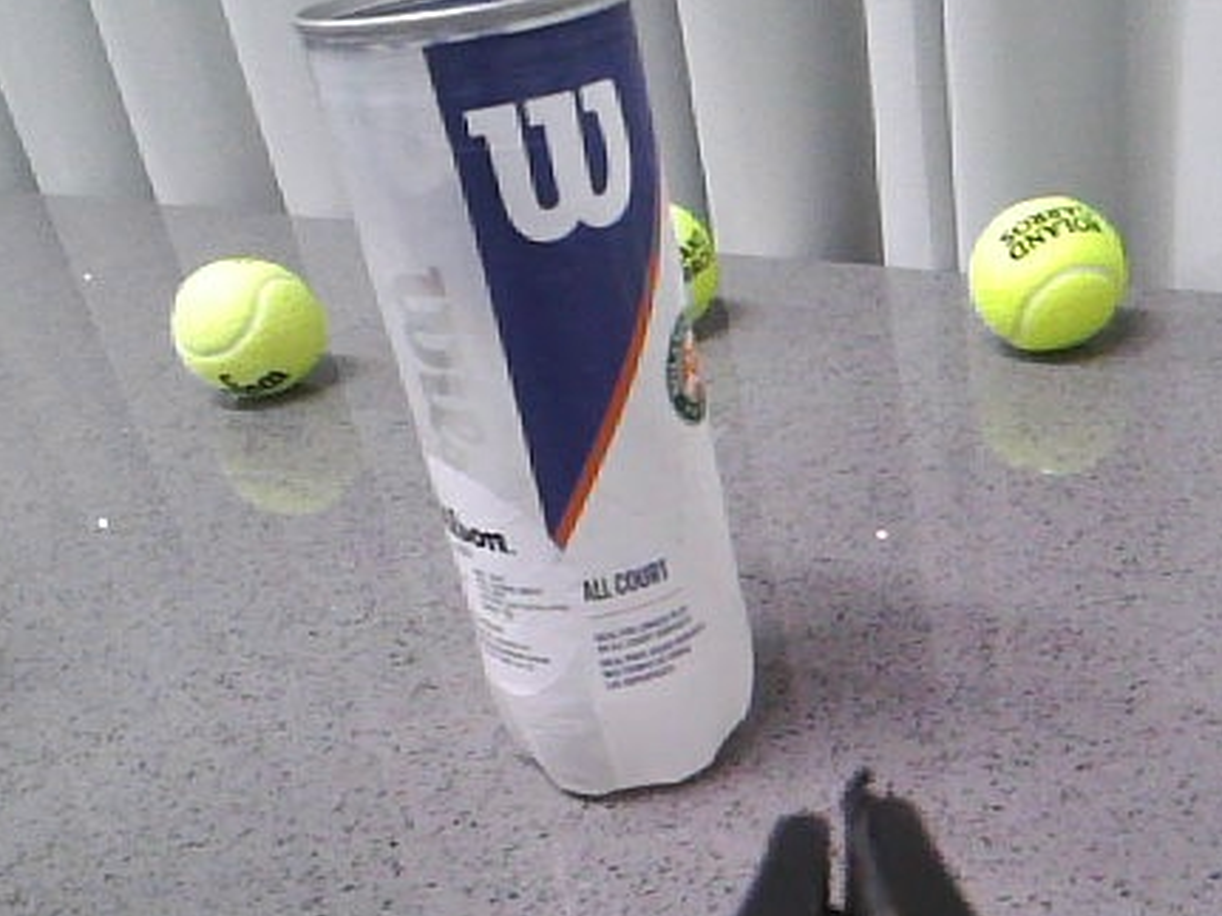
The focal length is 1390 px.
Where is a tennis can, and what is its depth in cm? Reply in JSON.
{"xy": [480, 92], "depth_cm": 28.4}
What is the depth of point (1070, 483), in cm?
51.8
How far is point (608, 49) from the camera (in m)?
0.30
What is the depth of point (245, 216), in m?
0.99
